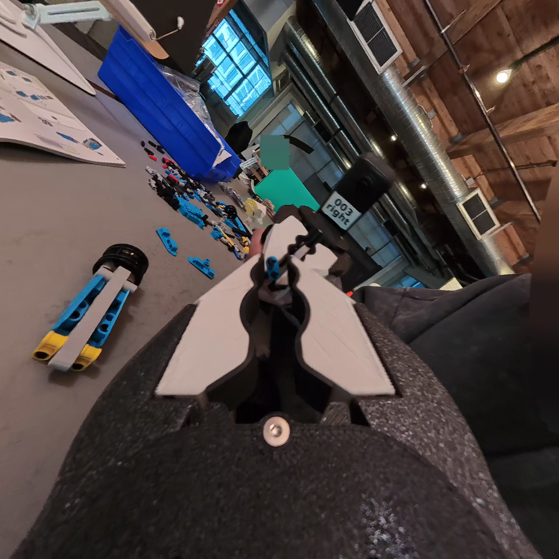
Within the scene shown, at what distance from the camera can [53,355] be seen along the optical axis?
11.8cm

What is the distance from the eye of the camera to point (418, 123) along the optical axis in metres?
3.062

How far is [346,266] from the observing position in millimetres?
235

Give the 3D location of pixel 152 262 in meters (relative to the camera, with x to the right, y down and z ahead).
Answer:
(-0.127, -0.017, 0.234)

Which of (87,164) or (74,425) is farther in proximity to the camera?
(87,164)

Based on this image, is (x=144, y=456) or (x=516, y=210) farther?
(x=516, y=210)

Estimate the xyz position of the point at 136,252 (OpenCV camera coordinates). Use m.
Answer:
(-0.108, -0.020, 0.176)

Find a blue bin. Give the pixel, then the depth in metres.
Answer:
(163,108), 0.486 metres

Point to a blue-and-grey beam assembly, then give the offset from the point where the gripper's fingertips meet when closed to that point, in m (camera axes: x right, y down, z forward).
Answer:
[88,314], offset (-0.106, 0.034, -0.023)

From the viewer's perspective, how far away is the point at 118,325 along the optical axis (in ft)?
0.531

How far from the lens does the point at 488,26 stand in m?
2.356

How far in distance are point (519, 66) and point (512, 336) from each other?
145.48 inches

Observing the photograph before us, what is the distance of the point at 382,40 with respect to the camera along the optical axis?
2.719 meters

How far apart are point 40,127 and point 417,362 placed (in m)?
0.346

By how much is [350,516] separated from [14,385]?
14.4cm

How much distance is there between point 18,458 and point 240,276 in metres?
0.112

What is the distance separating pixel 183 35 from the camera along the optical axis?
1.385 ft

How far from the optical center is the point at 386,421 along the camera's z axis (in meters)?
0.057

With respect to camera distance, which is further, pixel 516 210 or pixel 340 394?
pixel 516 210
